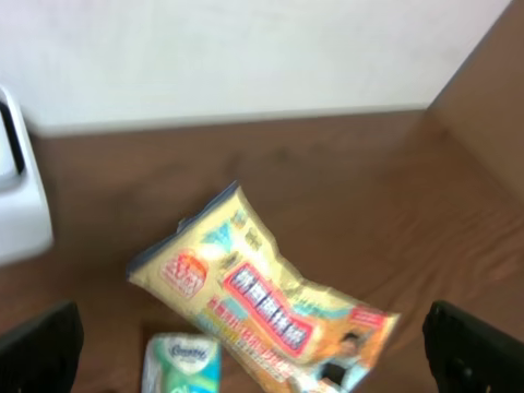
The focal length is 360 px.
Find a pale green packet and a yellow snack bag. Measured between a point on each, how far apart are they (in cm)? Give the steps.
Pale green packet: pixel (183, 355), depth ≈ 25.6 cm
Yellow snack bag: pixel (305, 336), depth ≈ 29.1 cm
Offset across the image ≈ 9.3 cm
Depth offset = 29.1 − 25.6 = 3.5 cm
Straight-line distance = √(offset across the image² + depth offset²) = √(9.3² + 3.5²) = 9.9 cm
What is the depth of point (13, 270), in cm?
28.4
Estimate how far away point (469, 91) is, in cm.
68.4
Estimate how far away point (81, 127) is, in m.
0.398
